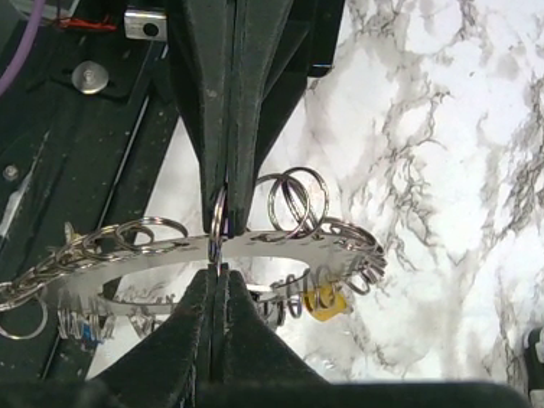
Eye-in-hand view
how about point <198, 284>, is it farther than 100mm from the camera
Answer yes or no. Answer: Yes
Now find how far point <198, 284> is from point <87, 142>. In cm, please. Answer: 34.8cm or so.
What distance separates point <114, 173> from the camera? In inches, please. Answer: 17.6in.
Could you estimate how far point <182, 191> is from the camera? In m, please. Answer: Around 0.448m.
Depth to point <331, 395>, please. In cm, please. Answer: Its depth is about 3.4cm.
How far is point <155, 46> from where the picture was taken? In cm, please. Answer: Roughly 48.9cm.
